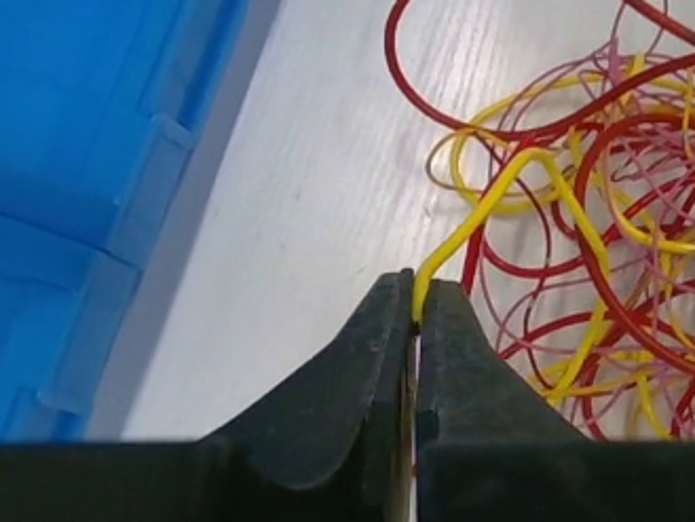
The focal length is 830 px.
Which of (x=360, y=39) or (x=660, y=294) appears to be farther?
(x=360, y=39)

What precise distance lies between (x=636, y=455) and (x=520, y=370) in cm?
23.4

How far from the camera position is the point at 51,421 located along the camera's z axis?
236 millimetres

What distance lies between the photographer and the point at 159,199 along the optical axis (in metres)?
0.255

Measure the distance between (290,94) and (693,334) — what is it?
0.520 feet

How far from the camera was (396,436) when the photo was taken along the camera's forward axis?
0.085 m

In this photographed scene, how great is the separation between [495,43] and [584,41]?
32mm

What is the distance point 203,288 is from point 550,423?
210 mm

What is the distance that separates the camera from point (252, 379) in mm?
273

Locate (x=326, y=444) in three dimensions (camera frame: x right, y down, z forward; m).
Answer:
(-0.002, 0.017, 0.078)

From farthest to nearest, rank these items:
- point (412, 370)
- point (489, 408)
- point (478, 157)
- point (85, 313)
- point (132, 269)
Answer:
point (478, 157) > point (132, 269) > point (85, 313) > point (412, 370) > point (489, 408)

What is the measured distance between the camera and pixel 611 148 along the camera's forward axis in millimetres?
248

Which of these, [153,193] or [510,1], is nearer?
[153,193]

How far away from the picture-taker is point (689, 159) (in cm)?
23.7

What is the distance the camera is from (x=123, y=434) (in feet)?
0.900

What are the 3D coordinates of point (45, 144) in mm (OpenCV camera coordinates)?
(-102, -40, 293)

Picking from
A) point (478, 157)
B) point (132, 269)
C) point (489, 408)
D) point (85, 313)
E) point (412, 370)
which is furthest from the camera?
point (478, 157)

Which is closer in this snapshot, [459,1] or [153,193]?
[153,193]

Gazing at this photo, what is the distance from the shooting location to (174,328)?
279 mm

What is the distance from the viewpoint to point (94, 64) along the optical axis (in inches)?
11.78

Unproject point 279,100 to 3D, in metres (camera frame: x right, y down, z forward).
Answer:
(-0.023, -0.057, 0.293)

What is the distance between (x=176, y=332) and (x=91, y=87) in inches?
3.61

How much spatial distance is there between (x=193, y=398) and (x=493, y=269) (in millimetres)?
104
